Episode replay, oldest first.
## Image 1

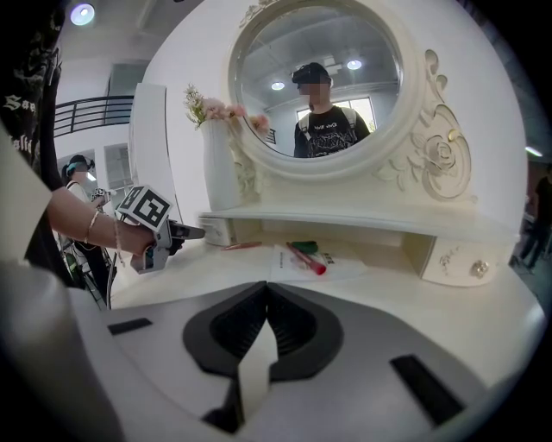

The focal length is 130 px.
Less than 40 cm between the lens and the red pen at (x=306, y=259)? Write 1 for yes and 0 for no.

1

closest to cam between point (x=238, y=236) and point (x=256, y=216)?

point (x=256, y=216)

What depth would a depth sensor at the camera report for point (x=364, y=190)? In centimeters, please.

around 22.7 cm

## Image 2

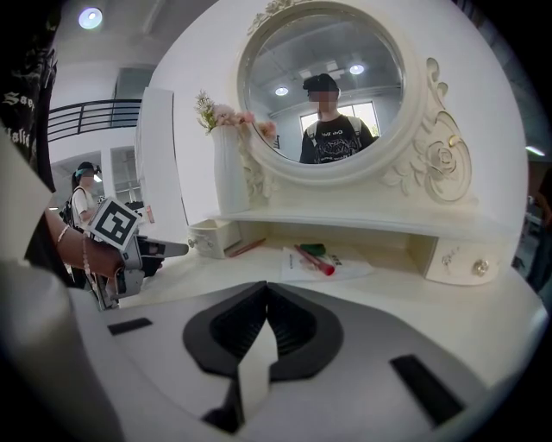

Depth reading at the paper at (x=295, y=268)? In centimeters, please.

around 22.5 cm

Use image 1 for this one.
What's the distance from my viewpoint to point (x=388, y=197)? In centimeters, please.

around 20.4 cm

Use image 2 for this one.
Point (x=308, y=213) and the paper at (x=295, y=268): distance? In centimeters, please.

around 11.0 cm

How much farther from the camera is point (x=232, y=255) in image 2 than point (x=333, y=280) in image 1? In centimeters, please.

12.8 cm

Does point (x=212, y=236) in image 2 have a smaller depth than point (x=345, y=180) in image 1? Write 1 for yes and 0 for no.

0

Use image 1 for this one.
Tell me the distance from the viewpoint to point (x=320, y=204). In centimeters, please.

around 28.2 cm

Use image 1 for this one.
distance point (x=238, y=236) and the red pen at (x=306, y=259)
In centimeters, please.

around 18.7 cm

